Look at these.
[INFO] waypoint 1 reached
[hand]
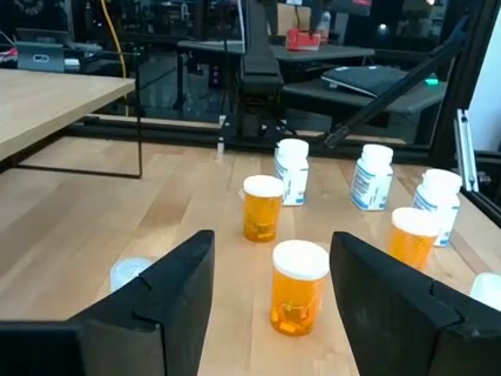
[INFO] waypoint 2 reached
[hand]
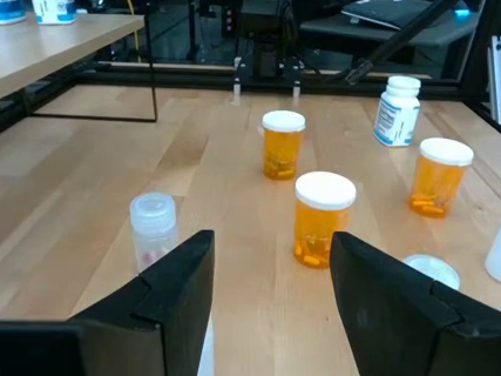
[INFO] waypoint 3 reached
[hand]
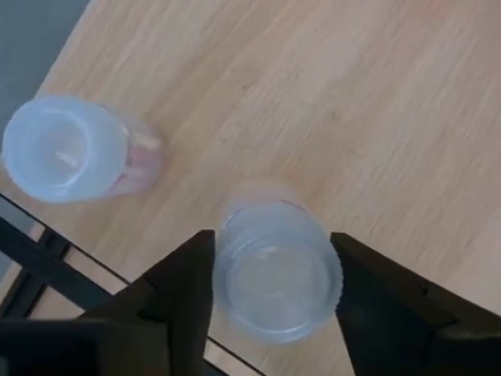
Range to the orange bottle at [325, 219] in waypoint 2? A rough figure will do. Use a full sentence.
Relative to the camera, the orange bottle at [325, 219] in waypoint 2 sits at a depth of 28 cm.
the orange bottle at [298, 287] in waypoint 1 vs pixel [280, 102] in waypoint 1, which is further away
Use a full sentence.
Of the orange bottle at [298, 287] in waypoint 1 and pixel [280, 102] in waypoint 1, the more remote from the camera is pixel [280, 102] in waypoint 1.
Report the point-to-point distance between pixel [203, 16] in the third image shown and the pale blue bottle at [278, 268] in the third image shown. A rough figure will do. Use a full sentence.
Measured in 3D, the distance from pixel [203, 16] in the third image shown to the pale blue bottle at [278, 268] in the third image shown is 12 cm.
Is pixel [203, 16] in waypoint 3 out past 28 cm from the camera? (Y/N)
N
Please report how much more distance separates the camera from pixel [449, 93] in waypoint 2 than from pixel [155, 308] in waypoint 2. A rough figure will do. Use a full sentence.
Pixel [449, 93] in waypoint 2 is more remote from the camera than pixel [155, 308] in waypoint 2 by 64 cm.
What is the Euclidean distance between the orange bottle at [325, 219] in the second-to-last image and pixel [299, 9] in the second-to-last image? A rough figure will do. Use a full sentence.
The 3D distance between the orange bottle at [325, 219] in the second-to-last image and pixel [299, 9] in the second-to-last image comes to 92 cm.
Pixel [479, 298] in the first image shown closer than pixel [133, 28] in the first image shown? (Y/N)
Y
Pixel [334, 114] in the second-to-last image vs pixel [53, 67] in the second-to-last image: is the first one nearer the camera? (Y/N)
N
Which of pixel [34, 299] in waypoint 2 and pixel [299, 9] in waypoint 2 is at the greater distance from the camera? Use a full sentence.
Seen from the camera, of pixel [34, 299] in waypoint 2 and pixel [299, 9] in waypoint 2 the further one is pixel [299, 9] in waypoint 2.
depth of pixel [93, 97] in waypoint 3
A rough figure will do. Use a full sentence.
The distance from the camera to pixel [93, 97] in waypoint 3 comes out to 16 cm.
